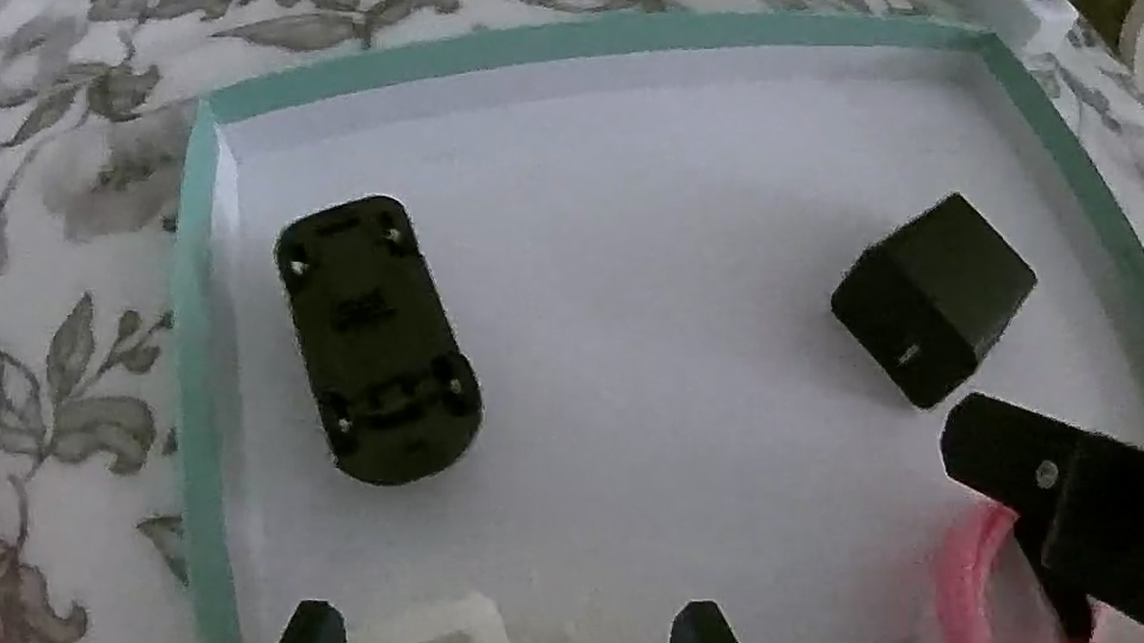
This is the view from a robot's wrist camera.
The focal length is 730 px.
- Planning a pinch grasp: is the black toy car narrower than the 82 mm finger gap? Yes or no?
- yes
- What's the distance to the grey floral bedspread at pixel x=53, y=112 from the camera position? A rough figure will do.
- about 231 mm
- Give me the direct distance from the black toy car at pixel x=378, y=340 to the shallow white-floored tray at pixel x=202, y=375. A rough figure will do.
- about 46 mm
